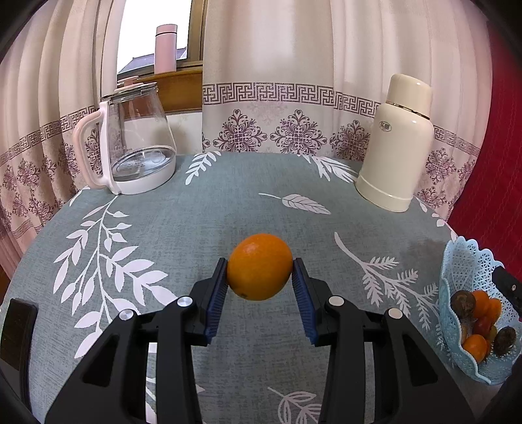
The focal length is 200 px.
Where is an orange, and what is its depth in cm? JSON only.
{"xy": [261, 261], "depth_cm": 10.5}
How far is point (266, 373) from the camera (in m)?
0.117
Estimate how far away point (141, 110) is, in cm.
26.4
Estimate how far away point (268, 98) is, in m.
0.438
